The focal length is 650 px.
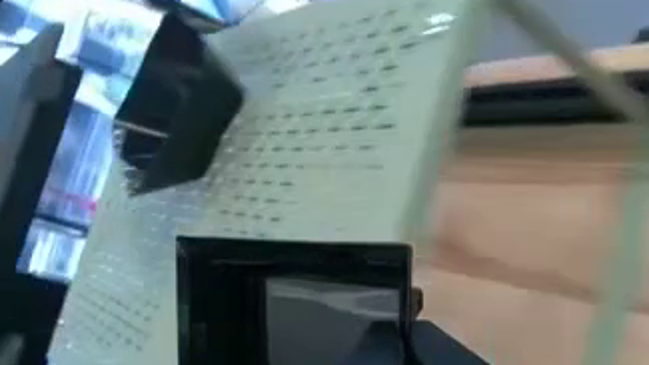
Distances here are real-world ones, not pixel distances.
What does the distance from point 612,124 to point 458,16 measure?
0.15m

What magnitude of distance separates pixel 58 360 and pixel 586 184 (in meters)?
0.34

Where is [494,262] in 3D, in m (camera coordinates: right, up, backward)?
(0.097, -0.046, -0.364)

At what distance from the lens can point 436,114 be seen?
0.719ft

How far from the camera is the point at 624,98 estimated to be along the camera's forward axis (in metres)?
0.30

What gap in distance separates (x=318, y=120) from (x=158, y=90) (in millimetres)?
122

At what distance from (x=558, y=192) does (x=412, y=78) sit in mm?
154

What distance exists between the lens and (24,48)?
3.318 ft

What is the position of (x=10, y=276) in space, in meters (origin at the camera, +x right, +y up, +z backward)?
(-0.417, -0.126, -0.869)

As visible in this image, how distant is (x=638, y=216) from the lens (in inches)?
12.05

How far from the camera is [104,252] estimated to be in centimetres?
42.2

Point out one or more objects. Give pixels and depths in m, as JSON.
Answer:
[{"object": "square black dish", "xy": [294, 364], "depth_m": 0.119}]

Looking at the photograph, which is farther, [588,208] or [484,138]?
[484,138]

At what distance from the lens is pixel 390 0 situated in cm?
25.9

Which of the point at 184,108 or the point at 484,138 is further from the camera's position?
the point at 484,138

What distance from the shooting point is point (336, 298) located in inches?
4.46

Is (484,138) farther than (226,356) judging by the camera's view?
Yes

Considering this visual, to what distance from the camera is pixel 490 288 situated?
35.9cm
